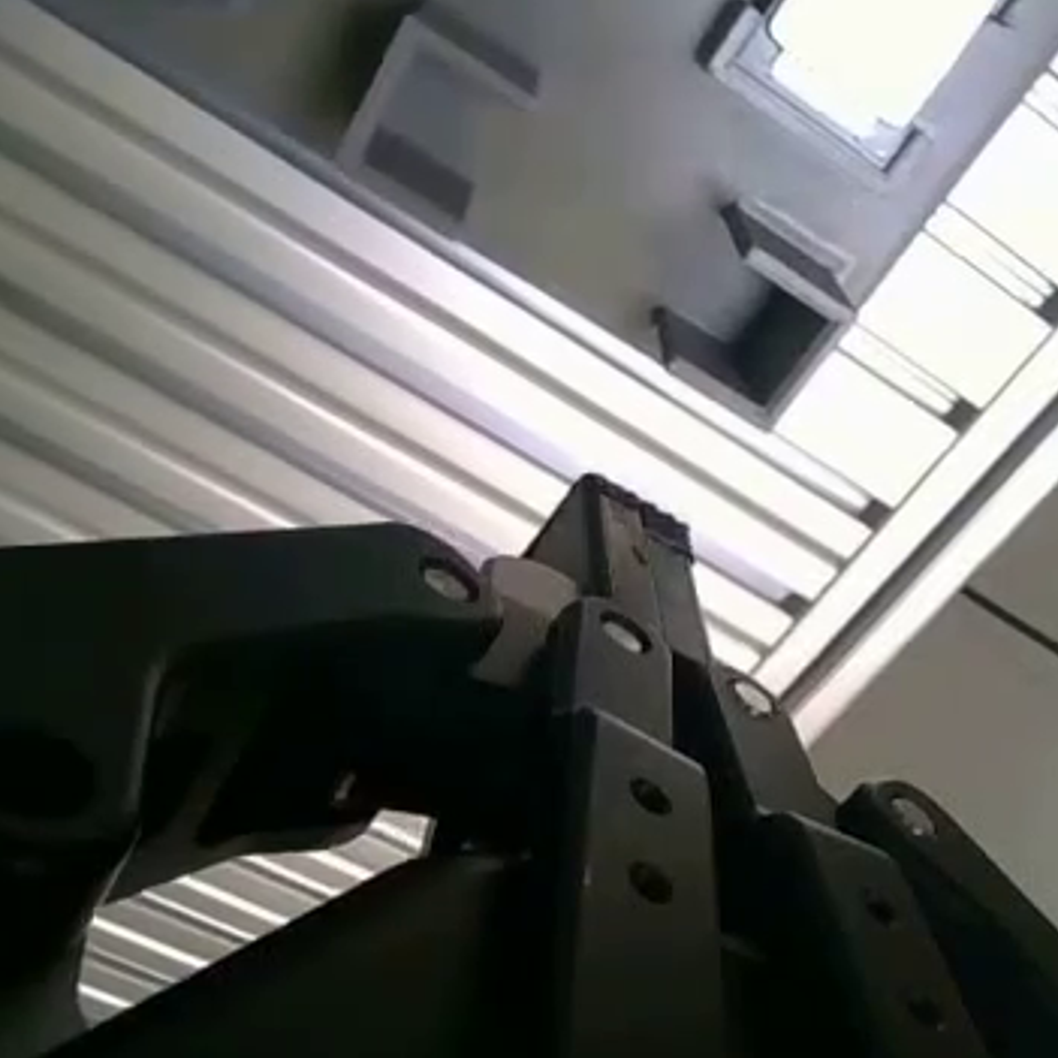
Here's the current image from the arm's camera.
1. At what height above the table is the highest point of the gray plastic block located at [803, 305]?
It reaches 4.5 cm.
